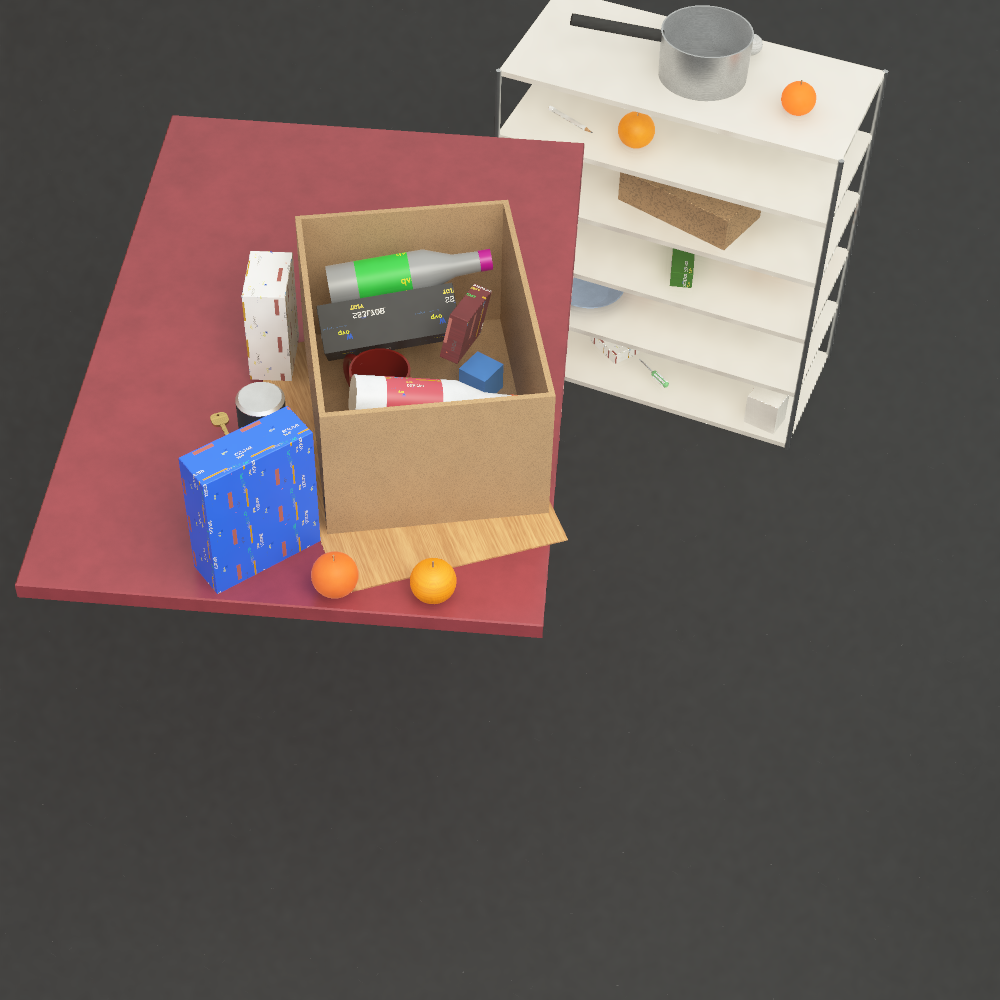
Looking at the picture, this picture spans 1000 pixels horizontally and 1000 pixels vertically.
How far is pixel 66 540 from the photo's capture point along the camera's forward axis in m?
2.527

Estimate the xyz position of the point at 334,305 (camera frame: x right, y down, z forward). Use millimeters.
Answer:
(-228, -268, 2626)

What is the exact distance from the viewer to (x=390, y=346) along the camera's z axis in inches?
104.57

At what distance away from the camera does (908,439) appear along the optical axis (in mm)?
3941

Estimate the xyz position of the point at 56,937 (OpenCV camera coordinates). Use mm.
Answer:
(-727, 717, 3118)

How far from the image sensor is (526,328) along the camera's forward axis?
2.563 m

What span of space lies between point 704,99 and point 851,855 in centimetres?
138.1

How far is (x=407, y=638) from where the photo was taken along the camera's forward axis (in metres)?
3.557

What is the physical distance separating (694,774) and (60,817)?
1105 millimetres

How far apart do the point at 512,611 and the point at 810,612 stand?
129.6cm

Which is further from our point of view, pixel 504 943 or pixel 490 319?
pixel 504 943

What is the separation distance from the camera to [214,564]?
2.427 metres

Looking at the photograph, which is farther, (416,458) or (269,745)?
(269,745)

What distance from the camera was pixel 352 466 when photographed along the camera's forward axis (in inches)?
96.57

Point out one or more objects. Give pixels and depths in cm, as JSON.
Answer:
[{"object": "box", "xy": [270, 315], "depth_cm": 264.7}]

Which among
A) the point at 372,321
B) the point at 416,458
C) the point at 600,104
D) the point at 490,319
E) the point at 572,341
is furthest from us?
the point at 572,341

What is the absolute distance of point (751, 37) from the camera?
137.23 inches

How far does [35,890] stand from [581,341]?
5.448 ft
